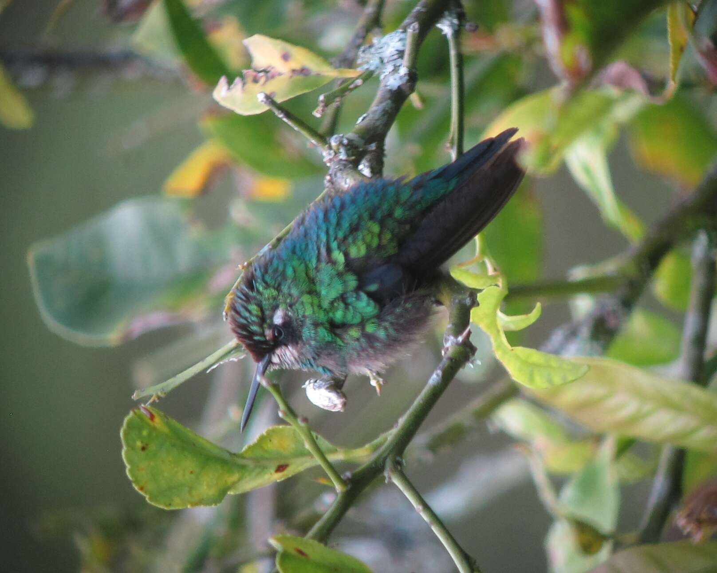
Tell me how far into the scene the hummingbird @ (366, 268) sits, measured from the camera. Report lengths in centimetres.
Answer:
Approx. 22.1 centimetres
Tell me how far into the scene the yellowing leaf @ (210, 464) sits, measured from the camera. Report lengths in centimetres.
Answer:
Approx. 18.7 centimetres
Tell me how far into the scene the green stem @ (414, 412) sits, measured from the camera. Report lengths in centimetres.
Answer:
Approx. 17.7 centimetres
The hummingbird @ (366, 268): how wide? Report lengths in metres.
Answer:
Approx. 0.037 metres
